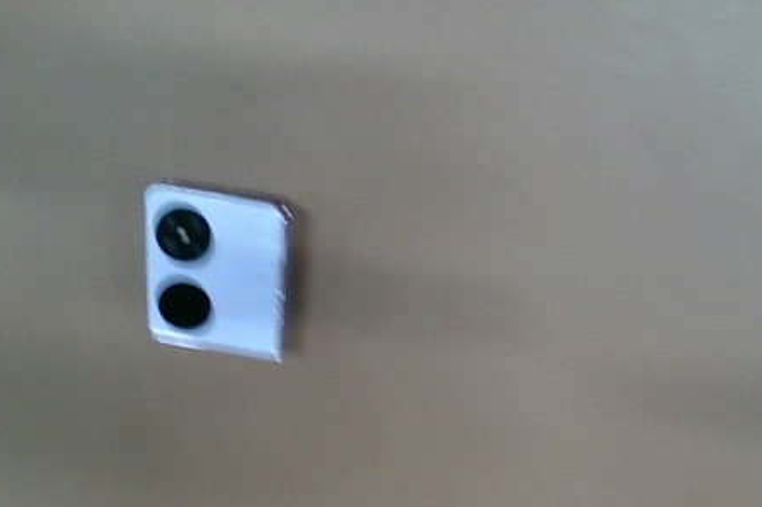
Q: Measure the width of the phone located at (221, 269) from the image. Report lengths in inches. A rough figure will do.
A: about 3 inches
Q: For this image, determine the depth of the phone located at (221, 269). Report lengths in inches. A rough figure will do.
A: about 13 inches
